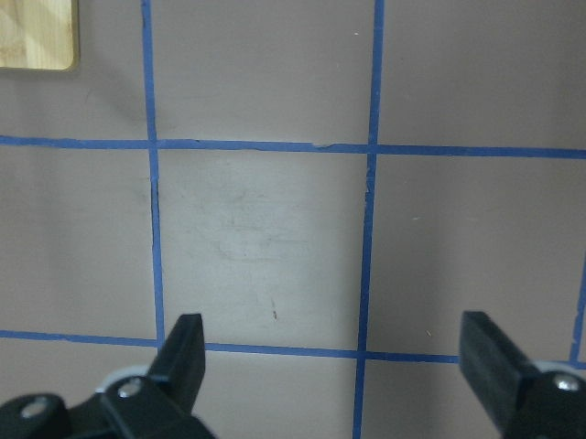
Give me the depth of point column 374, row 26. Answer: It's roughly 434 mm from the lens.
How far off is point column 293, row 80 from point column 302, row 236? Answer: Just about 167 mm.
depth from camera for point column 430, row 80 Answer: Somewhere near 440 mm.
What's the depth to point column 293, row 80? Answer: Depth: 448 mm.
depth from camera for point column 514, row 187 Answer: Maybe 455 mm.
distance from camera to point column 521, row 81? Answer: It's roughly 435 mm from the lens.
